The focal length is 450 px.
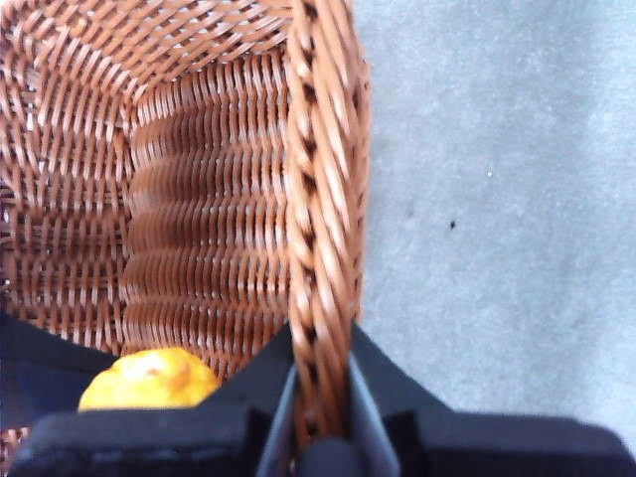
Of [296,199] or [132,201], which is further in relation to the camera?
[132,201]

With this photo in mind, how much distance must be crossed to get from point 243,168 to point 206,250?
4.2cm

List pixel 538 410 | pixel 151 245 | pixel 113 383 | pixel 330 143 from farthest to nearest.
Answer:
pixel 151 245 > pixel 538 410 > pixel 113 383 > pixel 330 143

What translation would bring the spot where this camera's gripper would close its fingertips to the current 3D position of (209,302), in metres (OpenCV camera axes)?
(-0.052, 0.003, 0.065)

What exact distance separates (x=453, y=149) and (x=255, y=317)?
0.144 metres

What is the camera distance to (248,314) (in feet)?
0.605

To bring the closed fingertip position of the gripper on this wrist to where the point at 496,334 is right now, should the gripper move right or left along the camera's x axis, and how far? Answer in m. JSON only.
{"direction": "right", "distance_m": 0.085}

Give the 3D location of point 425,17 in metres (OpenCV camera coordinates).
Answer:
(0.059, -0.130, 0.267)

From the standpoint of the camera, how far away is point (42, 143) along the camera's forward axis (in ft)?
0.730

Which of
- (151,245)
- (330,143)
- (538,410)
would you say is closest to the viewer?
(330,143)

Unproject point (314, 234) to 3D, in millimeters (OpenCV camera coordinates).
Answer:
(-2, -1, 96)

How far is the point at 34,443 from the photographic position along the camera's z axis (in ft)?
0.174

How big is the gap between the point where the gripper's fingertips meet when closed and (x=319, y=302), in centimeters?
4.3

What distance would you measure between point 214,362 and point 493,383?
0.443 feet

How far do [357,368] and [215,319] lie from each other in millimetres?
114

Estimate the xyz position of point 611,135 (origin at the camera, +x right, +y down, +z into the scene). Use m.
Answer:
(0.137, -0.049, 0.217)

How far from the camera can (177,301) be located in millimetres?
211

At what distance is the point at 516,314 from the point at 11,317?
0.215 meters

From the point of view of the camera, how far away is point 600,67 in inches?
8.78

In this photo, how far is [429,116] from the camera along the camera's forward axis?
25.6cm

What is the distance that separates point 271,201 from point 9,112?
0.438 ft

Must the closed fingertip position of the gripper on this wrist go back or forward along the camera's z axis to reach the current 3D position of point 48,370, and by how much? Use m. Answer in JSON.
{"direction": "forward", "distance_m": 0.028}

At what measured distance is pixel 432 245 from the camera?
9.62 inches

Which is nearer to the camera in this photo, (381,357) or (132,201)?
(381,357)

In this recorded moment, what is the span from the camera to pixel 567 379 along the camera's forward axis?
0.209 metres

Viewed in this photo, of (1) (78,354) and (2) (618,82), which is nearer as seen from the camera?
(1) (78,354)

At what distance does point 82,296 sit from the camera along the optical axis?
0.746 feet
